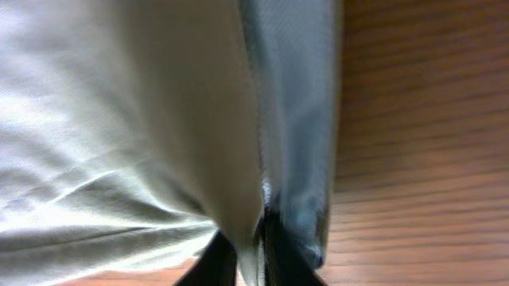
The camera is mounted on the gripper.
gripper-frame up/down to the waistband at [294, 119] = 4.5 centimeters up
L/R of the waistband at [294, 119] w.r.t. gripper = right
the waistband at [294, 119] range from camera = 7.7 centimeters
